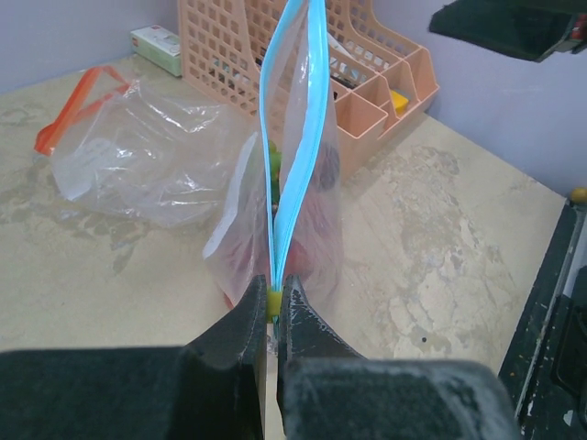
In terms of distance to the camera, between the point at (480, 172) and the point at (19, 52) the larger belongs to the point at (480, 172).
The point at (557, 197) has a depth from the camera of 59cm.
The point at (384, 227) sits 47cm from the camera.
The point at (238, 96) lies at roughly 52cm from the camera.
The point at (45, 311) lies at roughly 33cm from the camera.
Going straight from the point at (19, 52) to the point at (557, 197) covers 84cm.
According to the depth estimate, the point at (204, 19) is 48cm from the camera.
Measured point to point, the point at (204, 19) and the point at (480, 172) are 48cm apart.
